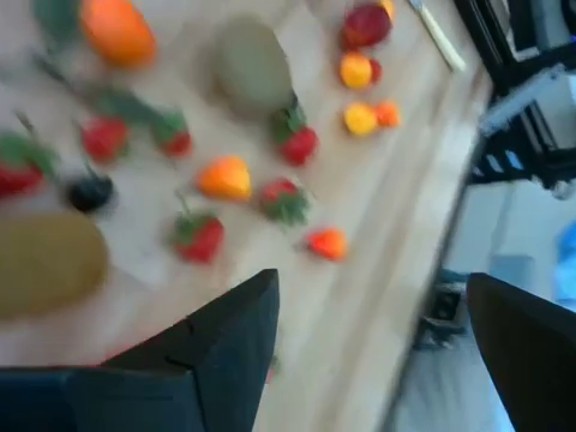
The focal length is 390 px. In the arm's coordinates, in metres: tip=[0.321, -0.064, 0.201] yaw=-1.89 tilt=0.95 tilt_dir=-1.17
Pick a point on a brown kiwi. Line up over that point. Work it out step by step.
Brown kiwi: at (30, 259)
Where the gripper would land: (129, 296)
Offset right in the image ≈ -0.058 m
Offset up in the image ≈ 0.014 m
Image right, in the arm's axes = (cos(yaw), sin(yaw)) = (cos(-1.89), sin(-1.89)) = (-0.314, -0.949)
Image up, in the arm's axes = (-sin(yaw), cos(yaw)) = (0.949, -0.314)
Move = offset right × image right + offset up × image up = -0.058 × (-0.314, -0.949) + 0.014 × (0.949, -0.314) = (0.031, 0.051) m
Target = tip + move = (0.321, -0.064) + (0.031, 0.051) = (0.352, -0.013) m
Distance to move = √(0.031² + 0.051²) = 0.060 m
Lined up already (within 0.02 m)? 0.060 ≥ 0.02, so no
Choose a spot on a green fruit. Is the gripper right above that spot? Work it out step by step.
Green fruit: at (252, 71)
Where the gripper would land: (129, 296)
Offset right in the image ≈ 0.048 m
Offset up in the image ≈ 0.156 m
Image right, in the arm's axes = (cos(yaw), sin(yaw)) = (cos(-1.89), sin(-1.89)) = (-0.314, -0.949)
Image up, in the arm's axes = (-sin(yaw), cos(yaw)) = (0.949, -0.314)
Move = offset right × image right + offset up × image up = 0.048 × (-0.314, -0.949) + 0.156 × (0.949, -0.314) = (0.133, -0.095) m
Target = tip + move = (0.321, -0.064) + (0.133, -0.095) = (0.454, -0.159) m
Distance to move = √(0.133² + (-0.095)²) = 0.163 m
Lined up (within 0.02 m)? 0.163 ≥ 0.02, so no
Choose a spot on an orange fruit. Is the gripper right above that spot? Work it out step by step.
Orange fruit: at (118, 34)
Where the gripper would land: (129, 296)
Offset right in the image ≈ -0.038 m
Offset up in the image ≈ 0.139 m
Image right, in the arm's axes = (cos(yaw), sin(yaw)) = (cos(-1.89), sin(-1.89)) = (-0.314, -0.949)
Image up, in the arm's axes = (-sin(yaw), cos(yaw)) = (0.949, -0.314)
Move = offset right × image right + offset up × image up = -0.038 × (-0.314, -0.949) + 0.139 × (0.949, -0.314) = (0.144, -0.008) m
Target = tip + move = (0.321, -0.064) + (0.144, -0.008) = (0.465, -0.072) m
Distance to move = √(0.144² + (-0.008)²) = 0.144 m
Lined up (within 0.02 m)? 0.144 ≥ 0.02, so no
